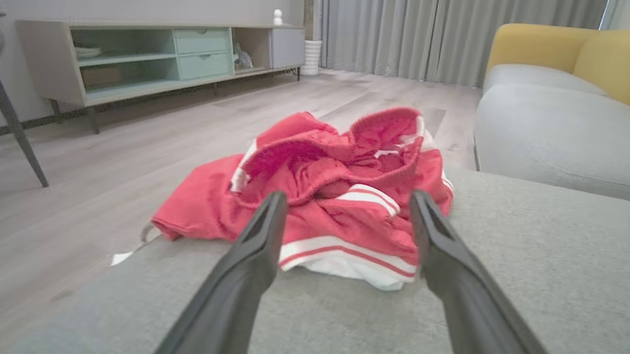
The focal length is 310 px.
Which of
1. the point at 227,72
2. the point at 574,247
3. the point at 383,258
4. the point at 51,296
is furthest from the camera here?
the point at 227,72

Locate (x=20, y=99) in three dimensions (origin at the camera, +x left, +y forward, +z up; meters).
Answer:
(1.423, 1.560, 0.375)

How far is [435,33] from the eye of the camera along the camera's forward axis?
3233 mm

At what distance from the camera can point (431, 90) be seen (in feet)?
9.607

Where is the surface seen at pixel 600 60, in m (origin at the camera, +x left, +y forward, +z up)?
(-1.752, 1.657, 0.718)

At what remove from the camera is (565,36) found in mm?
2096

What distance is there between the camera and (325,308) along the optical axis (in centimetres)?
21.7

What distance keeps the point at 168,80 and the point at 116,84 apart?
0.269m

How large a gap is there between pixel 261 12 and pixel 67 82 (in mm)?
1840

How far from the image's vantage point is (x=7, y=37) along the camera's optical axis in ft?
4.746

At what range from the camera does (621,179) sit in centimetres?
49.4

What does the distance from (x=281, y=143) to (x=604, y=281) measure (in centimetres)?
28.6

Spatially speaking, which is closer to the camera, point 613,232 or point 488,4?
point 613,232

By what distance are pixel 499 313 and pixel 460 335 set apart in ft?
0.034

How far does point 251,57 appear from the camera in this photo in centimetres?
263.4

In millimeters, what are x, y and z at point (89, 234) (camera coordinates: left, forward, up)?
(615, 884, -157)

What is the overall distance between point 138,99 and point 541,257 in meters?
2.404

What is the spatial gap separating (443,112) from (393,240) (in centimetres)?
222.1

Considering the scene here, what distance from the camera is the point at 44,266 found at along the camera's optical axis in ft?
2.537

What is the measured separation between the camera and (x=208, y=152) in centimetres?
141.4

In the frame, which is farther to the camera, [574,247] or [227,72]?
[227,72]

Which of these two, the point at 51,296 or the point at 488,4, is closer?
the point at 51,296

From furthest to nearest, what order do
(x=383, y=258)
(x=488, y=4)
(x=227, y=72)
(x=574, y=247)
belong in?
(x=488, y=4) > (x=227, y=72) > (x=574, y=247) > (x=383, y=258)
